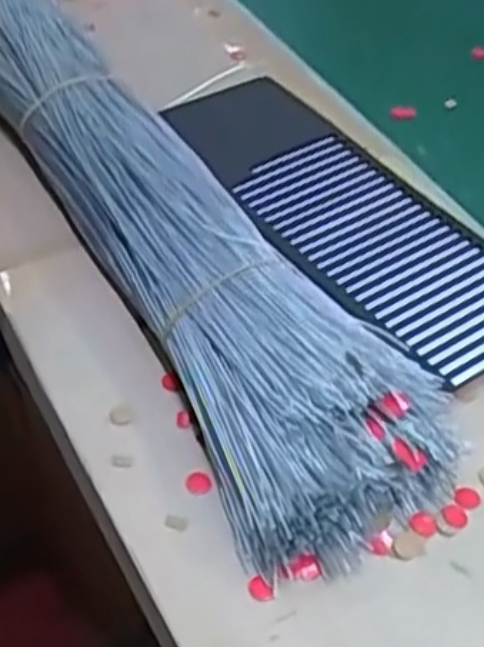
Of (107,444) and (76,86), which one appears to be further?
(76,86)

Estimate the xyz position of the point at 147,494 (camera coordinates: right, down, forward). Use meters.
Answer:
(-0.051, 0.093, 0.462)

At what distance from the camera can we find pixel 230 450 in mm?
455

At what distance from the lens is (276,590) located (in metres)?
0.428

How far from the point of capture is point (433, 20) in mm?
1317

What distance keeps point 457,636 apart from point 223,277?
23.2 centimetres

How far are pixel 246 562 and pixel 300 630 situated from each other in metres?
0.044

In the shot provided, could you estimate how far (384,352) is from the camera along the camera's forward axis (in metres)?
0.477

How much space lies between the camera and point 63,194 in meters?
0.618

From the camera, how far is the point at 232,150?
75.3 centimetres

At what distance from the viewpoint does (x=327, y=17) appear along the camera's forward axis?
131.6 centimetres

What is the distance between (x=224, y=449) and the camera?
457 mm

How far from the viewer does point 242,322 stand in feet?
1.612

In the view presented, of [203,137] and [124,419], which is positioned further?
[203,137]

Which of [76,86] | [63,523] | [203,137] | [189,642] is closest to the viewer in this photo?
[189,642]

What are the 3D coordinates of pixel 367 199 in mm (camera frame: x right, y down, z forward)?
(95, -93, 674)

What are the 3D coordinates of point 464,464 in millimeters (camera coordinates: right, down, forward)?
(126, 80, 492)

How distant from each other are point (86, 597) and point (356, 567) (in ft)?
2.468

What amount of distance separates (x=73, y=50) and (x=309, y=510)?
42.2 cm

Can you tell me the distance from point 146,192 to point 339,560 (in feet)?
0.860

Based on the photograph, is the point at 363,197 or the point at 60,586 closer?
the point at 363,197

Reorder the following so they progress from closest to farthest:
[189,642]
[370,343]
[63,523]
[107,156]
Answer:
1. [189,642]
2. [370,343]
3. [107,156]
4. [63,523]

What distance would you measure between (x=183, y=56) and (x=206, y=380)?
504 millimetres
